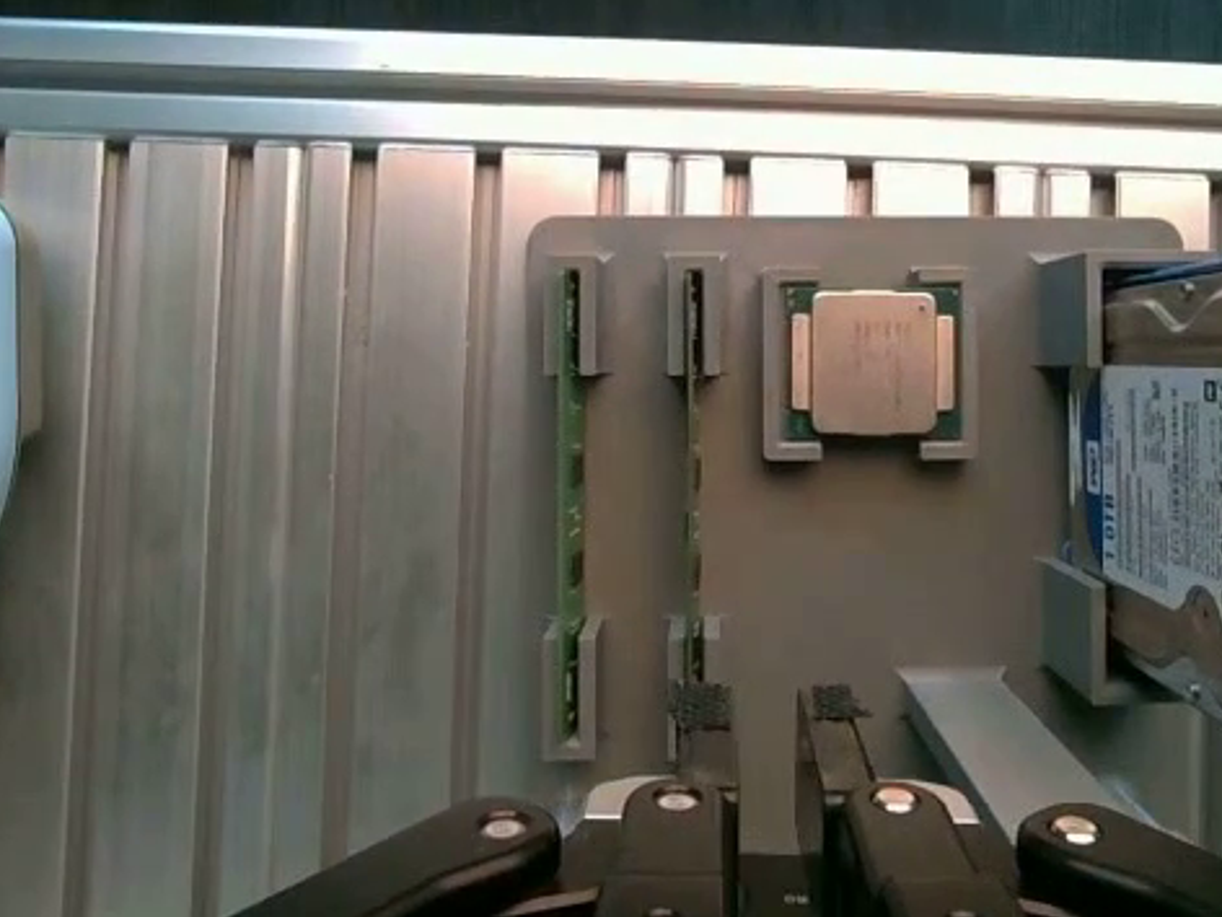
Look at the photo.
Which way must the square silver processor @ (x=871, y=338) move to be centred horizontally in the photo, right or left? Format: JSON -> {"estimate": "left"}
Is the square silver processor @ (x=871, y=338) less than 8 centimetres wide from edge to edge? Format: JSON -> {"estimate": true}
